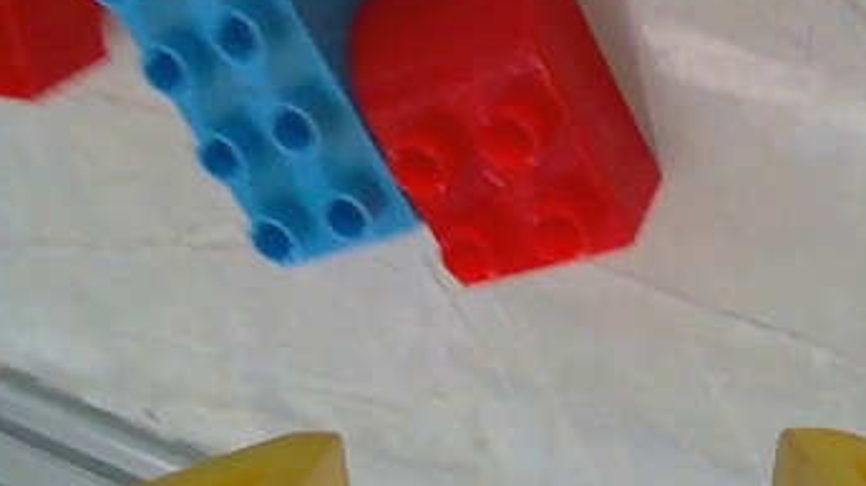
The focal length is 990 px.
> To grab the red lego seen at (x=507, y=104) from the side while staying clear of the blue lego seen at (x=240, y=69), approach from its right or left side, camera's view?
Right
> Relative to the gripper in the camera image, which side does the blue lego seen at (x=240, y=69) occupy, left or right?
Left
